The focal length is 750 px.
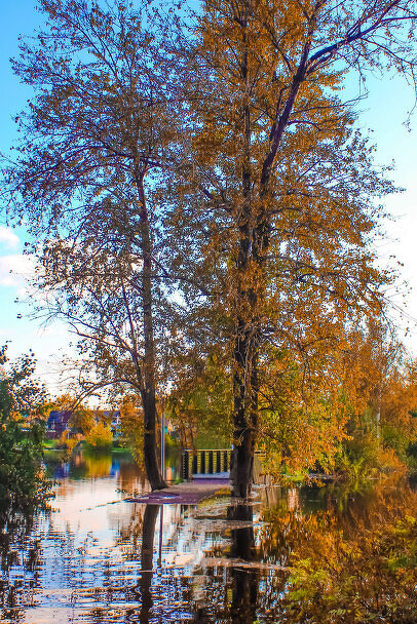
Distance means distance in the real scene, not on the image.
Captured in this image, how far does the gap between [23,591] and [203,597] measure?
2130mm

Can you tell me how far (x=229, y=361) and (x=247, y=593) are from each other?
902 centimetres

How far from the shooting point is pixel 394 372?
36.3 m

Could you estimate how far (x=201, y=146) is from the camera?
18.4 metres

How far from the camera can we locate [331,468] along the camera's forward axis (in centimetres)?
3704

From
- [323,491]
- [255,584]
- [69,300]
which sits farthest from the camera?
[323,491]

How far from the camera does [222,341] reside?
1785 centimetres

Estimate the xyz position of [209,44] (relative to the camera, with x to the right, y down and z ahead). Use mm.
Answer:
(12, -6395, 17934)

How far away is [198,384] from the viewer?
1881cm

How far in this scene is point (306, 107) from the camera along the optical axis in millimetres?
19664

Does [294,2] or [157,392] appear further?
[157,392]

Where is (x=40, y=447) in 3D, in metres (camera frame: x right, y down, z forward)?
(-3.81, 3.09, 17.00)

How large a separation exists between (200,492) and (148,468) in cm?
229

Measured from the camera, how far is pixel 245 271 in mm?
16931

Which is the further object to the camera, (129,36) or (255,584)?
(129,36)

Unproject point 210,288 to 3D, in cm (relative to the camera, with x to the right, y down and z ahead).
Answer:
(4, -56, 1805)

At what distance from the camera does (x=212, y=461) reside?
3123cm

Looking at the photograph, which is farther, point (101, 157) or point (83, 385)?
point (83, 385)

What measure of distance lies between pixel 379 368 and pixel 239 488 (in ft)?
16.4

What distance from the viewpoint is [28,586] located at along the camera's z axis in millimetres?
9113

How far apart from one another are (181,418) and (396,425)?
91.3 feet

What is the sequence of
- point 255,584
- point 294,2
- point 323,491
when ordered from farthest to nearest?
point 323,491 → point 294,2 → point 255,584

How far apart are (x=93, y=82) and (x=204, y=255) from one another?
19.2ft
